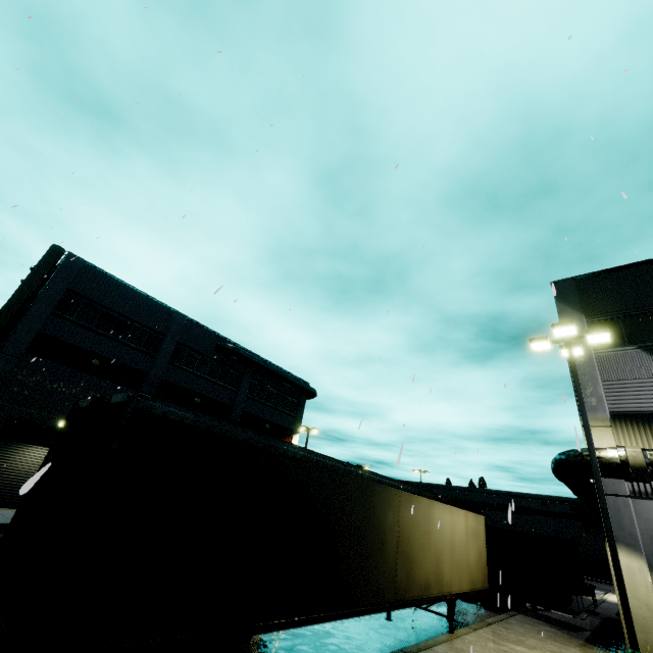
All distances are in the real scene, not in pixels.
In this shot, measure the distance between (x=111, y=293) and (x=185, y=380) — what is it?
8468 mm

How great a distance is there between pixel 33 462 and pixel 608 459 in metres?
28.4

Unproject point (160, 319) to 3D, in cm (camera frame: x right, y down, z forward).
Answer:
(-1328, -53, 2616)

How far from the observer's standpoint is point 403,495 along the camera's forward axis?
9.25 metres

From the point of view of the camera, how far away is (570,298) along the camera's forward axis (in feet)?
53.2

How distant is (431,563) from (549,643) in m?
6.25

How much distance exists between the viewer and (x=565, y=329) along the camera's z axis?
11.6 metres

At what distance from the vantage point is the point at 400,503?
356 inches

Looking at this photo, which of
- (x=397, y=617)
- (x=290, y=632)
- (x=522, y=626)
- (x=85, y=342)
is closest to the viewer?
(x=290, y=632)

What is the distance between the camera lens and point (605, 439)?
12.9 m

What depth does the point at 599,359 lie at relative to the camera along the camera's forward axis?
14469 millimetres

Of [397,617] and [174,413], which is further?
[397,617]

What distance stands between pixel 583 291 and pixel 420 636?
53.3 feet

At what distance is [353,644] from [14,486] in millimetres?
20591

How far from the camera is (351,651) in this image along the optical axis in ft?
27.5

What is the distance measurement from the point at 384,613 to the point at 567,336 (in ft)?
40.6

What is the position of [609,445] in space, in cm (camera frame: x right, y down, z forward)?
(1108, 465, 1278)

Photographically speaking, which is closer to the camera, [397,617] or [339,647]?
[339,647]

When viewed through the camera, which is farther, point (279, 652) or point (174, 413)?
point (279, 652)

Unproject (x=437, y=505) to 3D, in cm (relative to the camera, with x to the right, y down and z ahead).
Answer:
(364, 590, 1075)

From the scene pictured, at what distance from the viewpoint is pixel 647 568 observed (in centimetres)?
1080

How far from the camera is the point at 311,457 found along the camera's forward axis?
673 centimetres

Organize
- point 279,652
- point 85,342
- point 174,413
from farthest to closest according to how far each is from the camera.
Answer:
point 85,342, point 279,652, point 174,413
